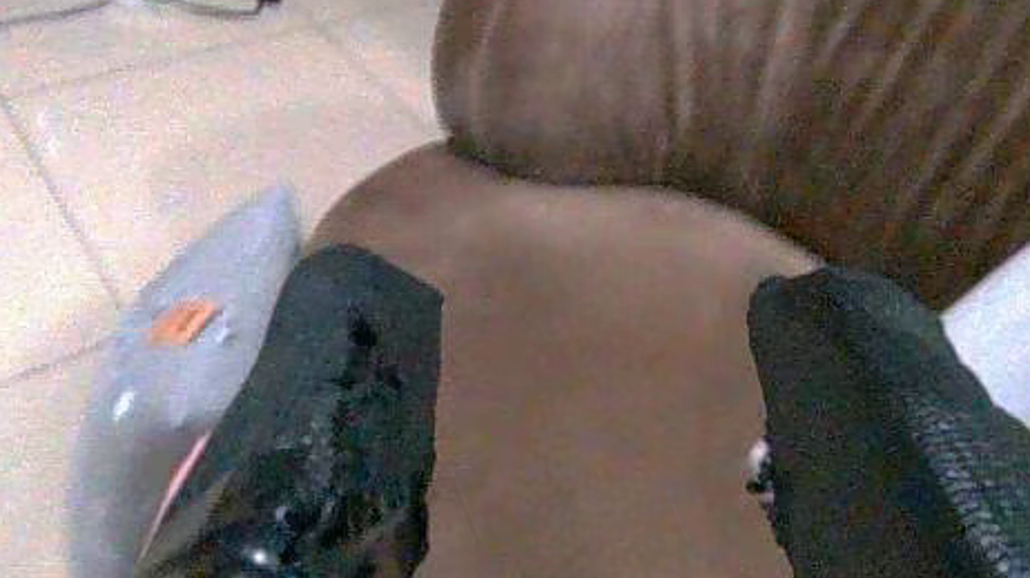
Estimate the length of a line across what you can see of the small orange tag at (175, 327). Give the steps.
Actual size: about 4.7 cm
Endpoints: (158, 345), (204, 299)
Size in the image = sqrt((204 - 158)^2 + (345 - 299)^2) = 65 px
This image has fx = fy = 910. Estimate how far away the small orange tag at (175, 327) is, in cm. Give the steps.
Depth = focal length * actual size / size in the image = 910 * 4.7 / 65 = 65.8 cm
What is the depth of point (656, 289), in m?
0.730
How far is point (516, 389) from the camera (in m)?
0.621
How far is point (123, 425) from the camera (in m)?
0.673
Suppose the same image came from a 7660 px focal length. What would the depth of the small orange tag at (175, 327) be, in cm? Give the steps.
Depth = focal length * actual size / size in the image = 7660 * 4.7 / 65 = 553.9 cm
